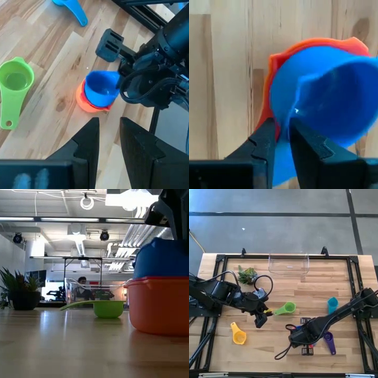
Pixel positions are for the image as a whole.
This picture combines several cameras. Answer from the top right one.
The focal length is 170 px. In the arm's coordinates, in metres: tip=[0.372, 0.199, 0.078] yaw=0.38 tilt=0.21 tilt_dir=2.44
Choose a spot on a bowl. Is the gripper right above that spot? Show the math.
Bowl: at (283, 128)
Spot straight below the gripper: (283, 123)
Offset right in the image ≈ 0.001 m
Offset up in the image ≈ 0.002 m
Image right, in the arm's axes = (cos(yaw), sin(yaw)) = (cos(0.38), sin(0.38)) = (0.929, 0.371)
Image up, in the arm's axes = (-sin(yaw), cos(yaw)) = (-0.371, 0.929)
Move = offset right · image right + offset up · image up = 0.001 · (0.929, 0.371) + 0.002 · (-0.371, 0.929) = (0.000, 0.002) m
New position = tip + move = (0.372, 0.199) + (0.000, 0.002) = (0.372, 0.201) m
Distance to move = √(0.000² + 0.002²) = 0.002 m
Lined up (within 0.02 m)? 0.002 < 0.02, so yes
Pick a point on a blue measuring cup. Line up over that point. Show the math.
Blue measuring cup: at (332, 99)
Spot straight below the gripper: (283, 123)
Offset right in the image ≈ 0.040 m
Offset up in the image ≈ 0.009 m
Image right, in the arm's axes = (cos(yaw), sin(yaw)) = (cos(0.38), sin(0.38)) = (0.929, 0.371)
Image up, in the arm's axes = (-sin(yaw), cos(yaw)) = (-0.371, 0.929)
Move = offset right · image right + offset up · image up = 0.040 · (0.929, 0.371) + 0.009 · (-0.371, 0.929) = (0.034, 0.023) m
New position = tip + move = (0.372, 0.199) + (0.034, 0.023) = (0.406, 0.222) m
Distance to move = √(0.034² + 0.023²) = 0.041 m
Lined up before the move (within 0.02 m)? 0.041 ≥ 0.02, so no
